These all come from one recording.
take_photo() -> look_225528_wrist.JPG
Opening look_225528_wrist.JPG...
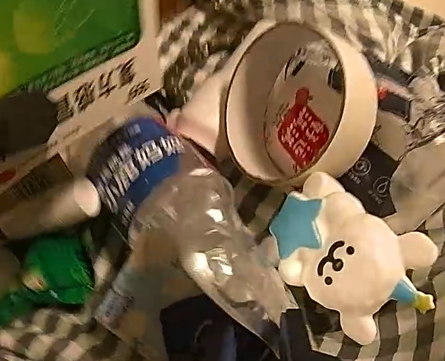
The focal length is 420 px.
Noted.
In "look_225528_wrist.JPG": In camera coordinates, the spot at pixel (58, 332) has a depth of 19cm.
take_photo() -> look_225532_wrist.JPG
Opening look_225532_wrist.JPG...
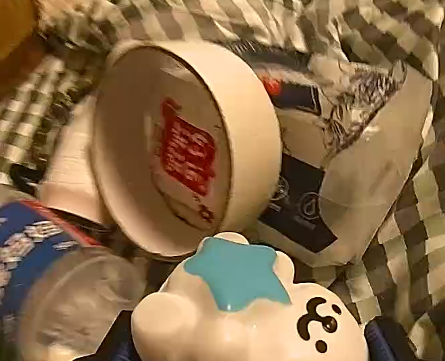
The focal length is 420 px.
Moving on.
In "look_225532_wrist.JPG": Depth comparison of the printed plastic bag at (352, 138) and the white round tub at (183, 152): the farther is the white round tub.
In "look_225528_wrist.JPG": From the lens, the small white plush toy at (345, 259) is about 16cm away.
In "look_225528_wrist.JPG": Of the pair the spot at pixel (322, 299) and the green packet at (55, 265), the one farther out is the green packet at (55, 265).
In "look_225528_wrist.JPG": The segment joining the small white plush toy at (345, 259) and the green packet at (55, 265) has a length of 15cm.
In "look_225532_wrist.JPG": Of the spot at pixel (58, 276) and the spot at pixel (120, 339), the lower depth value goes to the spot at pixel (120, 339).
